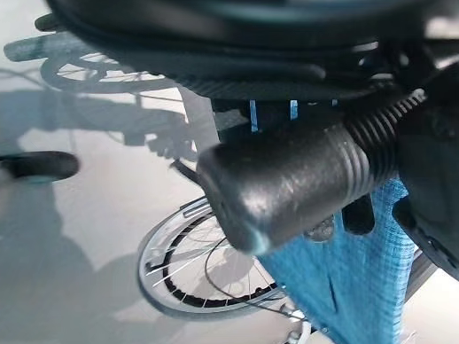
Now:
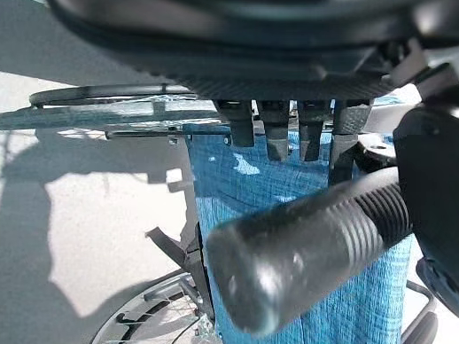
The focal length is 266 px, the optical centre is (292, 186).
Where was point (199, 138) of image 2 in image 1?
hidden
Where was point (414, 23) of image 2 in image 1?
on the gripper
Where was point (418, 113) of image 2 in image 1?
on the gripper
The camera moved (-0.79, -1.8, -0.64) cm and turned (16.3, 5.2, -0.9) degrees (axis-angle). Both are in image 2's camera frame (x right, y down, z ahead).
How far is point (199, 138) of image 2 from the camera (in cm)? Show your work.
Match in image 1: hidden, so can't triangulate
Depth by eye ≈ 40.1 cm
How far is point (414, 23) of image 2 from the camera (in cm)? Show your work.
Match in image 1: it moves with the camera, so can't triangulate
Depth by eye ≈ 5.0 cm
